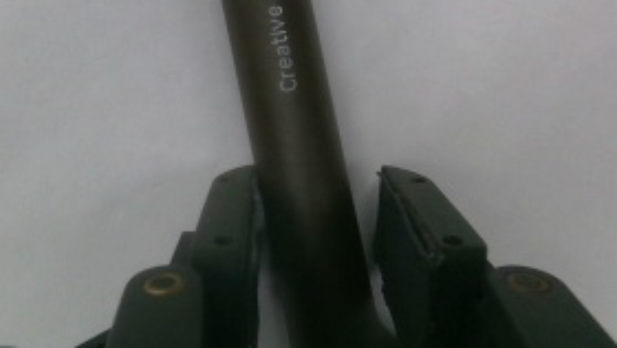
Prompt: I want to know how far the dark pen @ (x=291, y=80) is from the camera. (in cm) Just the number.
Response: 8.3

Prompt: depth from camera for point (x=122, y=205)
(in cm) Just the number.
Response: 10.8

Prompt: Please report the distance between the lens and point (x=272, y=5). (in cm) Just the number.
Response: 8.3

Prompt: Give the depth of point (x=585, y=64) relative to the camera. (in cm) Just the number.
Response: 12.0

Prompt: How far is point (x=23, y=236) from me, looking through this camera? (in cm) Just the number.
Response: 10.6

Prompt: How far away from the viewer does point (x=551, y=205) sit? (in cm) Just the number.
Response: 11.7

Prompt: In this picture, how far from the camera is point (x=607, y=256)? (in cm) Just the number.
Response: 11.7

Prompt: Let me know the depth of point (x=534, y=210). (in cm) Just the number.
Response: 11.6

